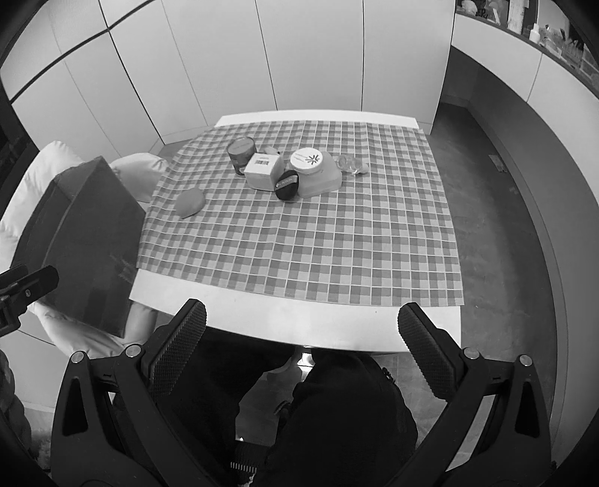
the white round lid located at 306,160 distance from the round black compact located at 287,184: 56mm
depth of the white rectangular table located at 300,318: 292mm
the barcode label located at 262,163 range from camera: 384mm
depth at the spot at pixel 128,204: 359mm
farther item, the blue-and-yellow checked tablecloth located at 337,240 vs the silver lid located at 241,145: the silver lid
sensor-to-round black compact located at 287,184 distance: 370mm
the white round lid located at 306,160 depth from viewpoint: 378mm
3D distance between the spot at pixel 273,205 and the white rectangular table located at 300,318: 194mm
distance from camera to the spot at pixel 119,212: 337mm
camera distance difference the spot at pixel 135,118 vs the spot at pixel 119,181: 720mm
